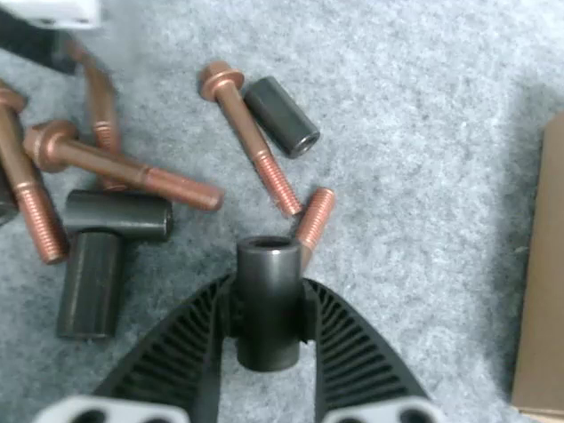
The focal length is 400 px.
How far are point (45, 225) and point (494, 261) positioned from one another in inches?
7.09

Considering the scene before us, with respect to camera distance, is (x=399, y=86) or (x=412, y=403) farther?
(x=399, y=86)

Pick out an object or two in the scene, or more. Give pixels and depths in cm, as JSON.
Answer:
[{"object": "short sleeve", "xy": [281, 115], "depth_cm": 16.6}, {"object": "loose bolt", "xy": [250, 140], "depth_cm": 16.7}, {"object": "dark sleeve", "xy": [268, 308], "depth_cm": 11.2}]

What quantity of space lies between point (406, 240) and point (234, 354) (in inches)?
3.37

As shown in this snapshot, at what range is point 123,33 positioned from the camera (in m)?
0.14

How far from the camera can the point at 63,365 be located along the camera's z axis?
0.434ft

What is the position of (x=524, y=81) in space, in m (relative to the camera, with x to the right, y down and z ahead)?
(0.137, -0.074, 0.224)

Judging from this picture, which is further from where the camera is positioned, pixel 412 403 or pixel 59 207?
pixel 59 207

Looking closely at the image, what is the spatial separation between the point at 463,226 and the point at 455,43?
0.11 meters

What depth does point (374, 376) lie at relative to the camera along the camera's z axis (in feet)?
0.28

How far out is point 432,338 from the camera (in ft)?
0.52

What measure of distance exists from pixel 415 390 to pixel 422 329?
0.277 feet

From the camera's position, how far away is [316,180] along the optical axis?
175 millimetres

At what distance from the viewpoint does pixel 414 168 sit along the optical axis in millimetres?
187

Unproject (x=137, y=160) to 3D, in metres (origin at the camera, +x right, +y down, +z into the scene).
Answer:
(-0.058, -0.021, 0.163)

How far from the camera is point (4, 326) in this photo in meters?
0.13

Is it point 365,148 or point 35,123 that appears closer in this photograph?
point 35,123

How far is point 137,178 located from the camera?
0.15 m
